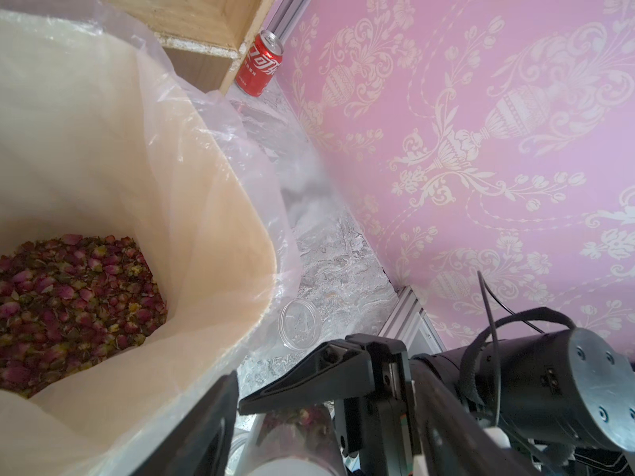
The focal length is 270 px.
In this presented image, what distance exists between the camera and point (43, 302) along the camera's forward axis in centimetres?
27.9

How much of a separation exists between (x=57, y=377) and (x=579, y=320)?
850 mm

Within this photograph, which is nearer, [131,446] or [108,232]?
[131,446]

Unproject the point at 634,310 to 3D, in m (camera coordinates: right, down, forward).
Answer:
(0.599, 0.128, 0.482)

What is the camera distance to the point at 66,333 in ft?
0.917

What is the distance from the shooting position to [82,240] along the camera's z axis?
0.322m

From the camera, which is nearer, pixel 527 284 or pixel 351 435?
pixel 351 435

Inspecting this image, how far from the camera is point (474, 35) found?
47.7 centimetres

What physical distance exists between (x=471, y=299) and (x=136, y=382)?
72.3cm

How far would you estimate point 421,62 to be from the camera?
21.36 inches

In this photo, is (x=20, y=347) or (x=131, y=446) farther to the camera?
(x=20, y=347)

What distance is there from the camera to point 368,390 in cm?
15.8

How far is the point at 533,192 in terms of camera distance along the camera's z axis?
51.0 centimetres

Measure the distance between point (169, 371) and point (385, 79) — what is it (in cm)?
65.0

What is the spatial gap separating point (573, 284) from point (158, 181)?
0.730 meters

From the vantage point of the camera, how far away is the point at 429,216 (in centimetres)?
65.3

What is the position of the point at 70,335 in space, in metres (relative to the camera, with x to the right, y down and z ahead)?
(-0.248, 0.092, 0.280)
